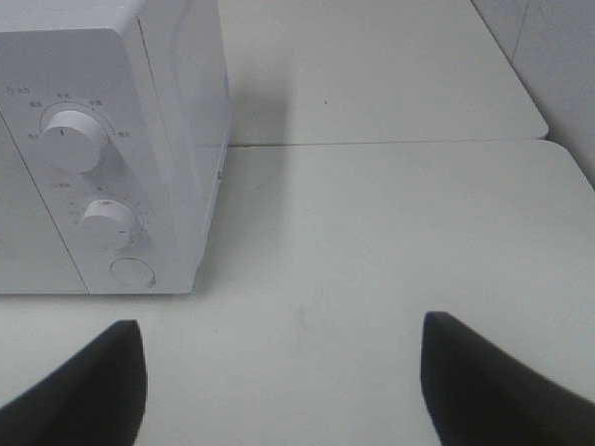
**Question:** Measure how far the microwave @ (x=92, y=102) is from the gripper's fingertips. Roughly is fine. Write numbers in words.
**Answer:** Two hundred fifty millimetres.

